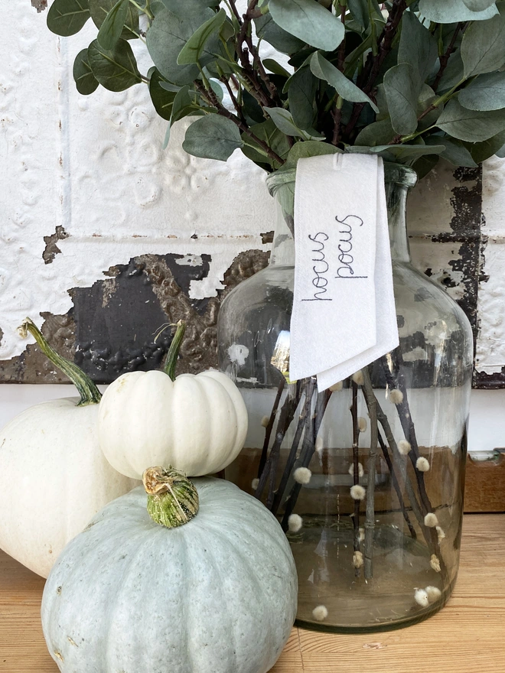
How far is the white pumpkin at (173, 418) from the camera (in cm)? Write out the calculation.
Opposite edges: (97, 424), (247, 424)
Actual size ≈ 14.8 cm
Size in pixels = 247 - 97 = 150 px
Focal length ≈ 530 px
Depth = focal length · actual size / size in pixels = 530 · 14.8 / 150 = 52.3 cm
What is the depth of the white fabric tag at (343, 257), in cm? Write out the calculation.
Opposite edges: (335, 153), (328, 389)
Actual size ≈ 23.2 cm
Size in pixels = √((335 - 328)² + (389 - 153)²) = 236 px
Depth = focal length · actual size / size in pixels = 530 · 23.2 / 236 = 52.1 cm
